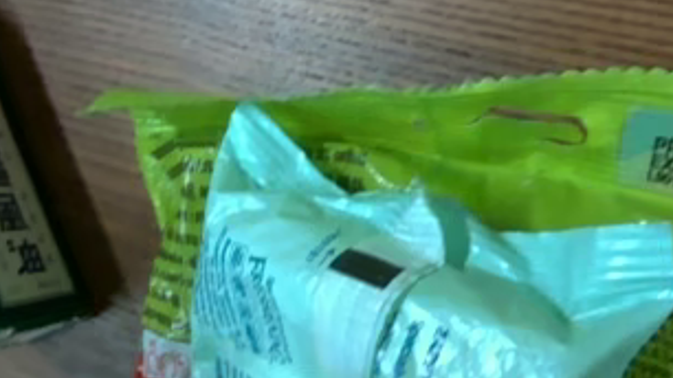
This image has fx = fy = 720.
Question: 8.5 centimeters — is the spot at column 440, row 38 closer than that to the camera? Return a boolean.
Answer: False

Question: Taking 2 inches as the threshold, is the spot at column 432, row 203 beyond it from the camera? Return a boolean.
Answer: True

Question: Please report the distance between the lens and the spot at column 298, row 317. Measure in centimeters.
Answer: 10.4 centimeters from the camera.

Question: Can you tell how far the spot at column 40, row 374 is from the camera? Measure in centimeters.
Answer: About 18.9 centimeters.

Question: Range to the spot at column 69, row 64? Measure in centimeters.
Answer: That's 18.1 centimeters.

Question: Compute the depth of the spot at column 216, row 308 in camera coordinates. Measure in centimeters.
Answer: Estimated at 12.3 centimeters.

